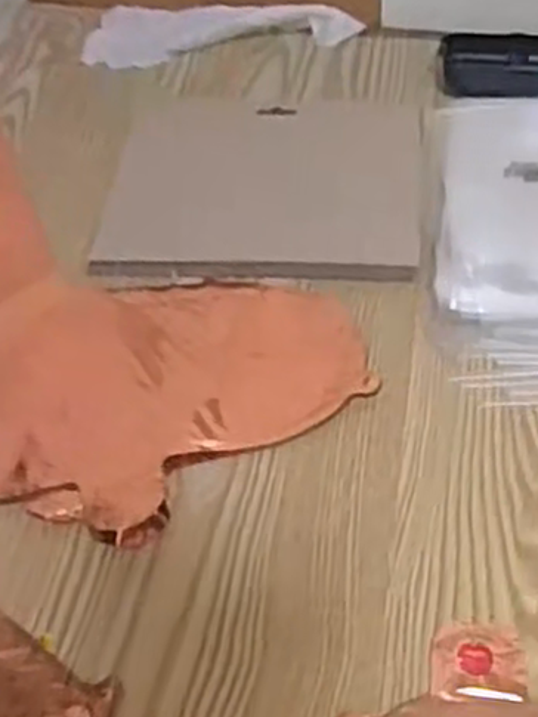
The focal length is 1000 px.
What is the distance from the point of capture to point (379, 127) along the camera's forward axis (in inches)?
26.96

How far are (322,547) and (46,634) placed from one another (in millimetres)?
129

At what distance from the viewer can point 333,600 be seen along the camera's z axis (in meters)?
0.440

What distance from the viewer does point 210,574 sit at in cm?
45.7

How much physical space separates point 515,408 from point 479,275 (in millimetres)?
92

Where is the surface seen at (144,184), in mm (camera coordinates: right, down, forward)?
(-79, -112, 662)

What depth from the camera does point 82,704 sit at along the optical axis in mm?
414

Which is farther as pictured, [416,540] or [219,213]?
[219,213]

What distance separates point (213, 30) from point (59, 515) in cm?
45.3

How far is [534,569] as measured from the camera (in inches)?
17.36

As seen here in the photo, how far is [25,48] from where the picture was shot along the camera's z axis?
80.1 centimetres

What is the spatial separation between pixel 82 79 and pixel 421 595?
491 mm

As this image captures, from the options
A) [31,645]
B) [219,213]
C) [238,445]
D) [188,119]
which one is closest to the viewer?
[31,645]

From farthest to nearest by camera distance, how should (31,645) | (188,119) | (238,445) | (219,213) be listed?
1. (188,119)
2. (219,213)
3. (238,445)
4. (31,645)

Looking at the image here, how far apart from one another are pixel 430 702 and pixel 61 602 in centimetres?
17.2

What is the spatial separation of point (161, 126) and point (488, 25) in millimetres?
273

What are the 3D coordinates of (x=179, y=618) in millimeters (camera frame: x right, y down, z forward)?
(-40, 116, 442)

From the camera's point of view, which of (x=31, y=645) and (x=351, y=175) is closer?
(x=31, y=645)

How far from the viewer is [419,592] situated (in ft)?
1.443

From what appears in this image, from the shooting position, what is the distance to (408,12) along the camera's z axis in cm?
78.9

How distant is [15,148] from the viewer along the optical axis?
2.331 ft

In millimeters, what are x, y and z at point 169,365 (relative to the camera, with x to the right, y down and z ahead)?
(-53, 5, 544)
